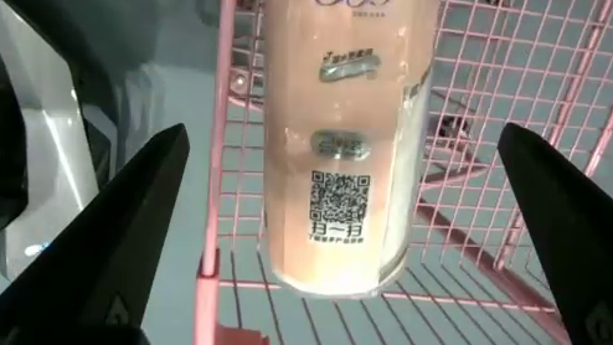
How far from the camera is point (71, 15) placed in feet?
2.46

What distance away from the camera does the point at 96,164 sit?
71.2cm

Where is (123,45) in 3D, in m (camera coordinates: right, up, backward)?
(-0.364, 0.253, -0.794)

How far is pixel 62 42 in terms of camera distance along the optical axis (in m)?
0.77

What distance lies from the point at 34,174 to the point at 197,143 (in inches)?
13.23

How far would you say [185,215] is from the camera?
40.21 inches

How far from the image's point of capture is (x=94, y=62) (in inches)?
31.49

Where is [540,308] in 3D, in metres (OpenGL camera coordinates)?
(0.241, -0.140, -0.420)

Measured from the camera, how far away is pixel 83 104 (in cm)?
65.9

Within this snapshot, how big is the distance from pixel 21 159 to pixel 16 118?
0.265 feet

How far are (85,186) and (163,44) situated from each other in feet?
1.04

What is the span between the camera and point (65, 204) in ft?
2.30

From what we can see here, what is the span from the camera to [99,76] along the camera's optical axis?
0.81m

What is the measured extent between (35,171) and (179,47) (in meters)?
0.35

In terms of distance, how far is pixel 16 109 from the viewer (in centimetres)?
66.8

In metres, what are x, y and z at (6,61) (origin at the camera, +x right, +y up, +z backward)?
(-0.439, 0.163, -0.585)

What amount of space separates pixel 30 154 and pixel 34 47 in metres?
0.17

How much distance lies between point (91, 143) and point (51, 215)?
0.14 meters
